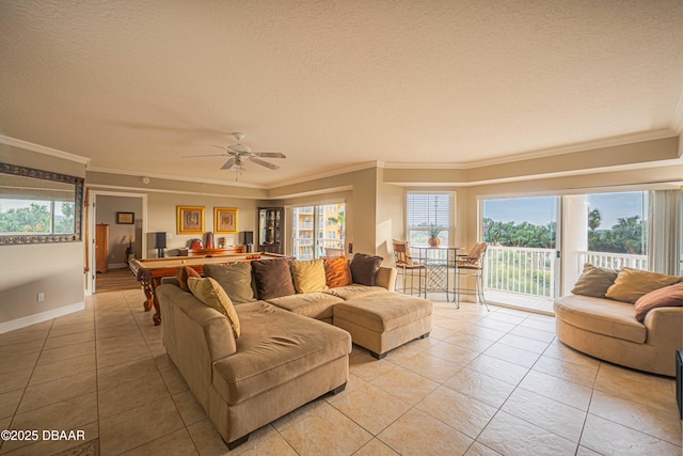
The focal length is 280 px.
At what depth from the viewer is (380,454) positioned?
5.48 feet

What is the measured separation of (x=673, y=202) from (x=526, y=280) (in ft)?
7.60

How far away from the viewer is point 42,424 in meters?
1.89

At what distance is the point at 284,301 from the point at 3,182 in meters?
3.98

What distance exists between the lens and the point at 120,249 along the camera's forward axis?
8594 mm

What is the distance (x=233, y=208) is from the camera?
25.3ft

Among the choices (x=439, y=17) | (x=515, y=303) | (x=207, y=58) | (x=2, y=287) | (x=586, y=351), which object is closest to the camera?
(x=439, y=17)

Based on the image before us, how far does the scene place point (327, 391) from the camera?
2.17 metres

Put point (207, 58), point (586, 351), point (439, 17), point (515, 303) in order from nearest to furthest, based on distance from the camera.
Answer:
1. point (439, 17)
2. point (207, 58)
3. point (586, 351)
4. point (515, 303)

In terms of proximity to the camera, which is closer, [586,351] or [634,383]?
[634,383]

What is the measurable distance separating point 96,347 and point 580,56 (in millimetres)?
5134

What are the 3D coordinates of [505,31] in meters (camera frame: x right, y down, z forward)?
(0.96, -1.15, 1.64)

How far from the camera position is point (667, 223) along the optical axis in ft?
11.9

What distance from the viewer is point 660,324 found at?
256 cm

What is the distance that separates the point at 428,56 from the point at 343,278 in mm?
2940

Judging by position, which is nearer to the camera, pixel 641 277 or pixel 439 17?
pixel 439 17

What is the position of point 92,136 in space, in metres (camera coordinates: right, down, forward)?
(-3.22, -1.19, 3.61)

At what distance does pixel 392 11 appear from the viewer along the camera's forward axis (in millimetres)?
1495

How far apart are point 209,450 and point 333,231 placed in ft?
17.7

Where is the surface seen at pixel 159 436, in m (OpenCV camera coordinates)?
(-1.17, 1.33, 1.79)

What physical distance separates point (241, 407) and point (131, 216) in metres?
9.41

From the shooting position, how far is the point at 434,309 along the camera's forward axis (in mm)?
4711
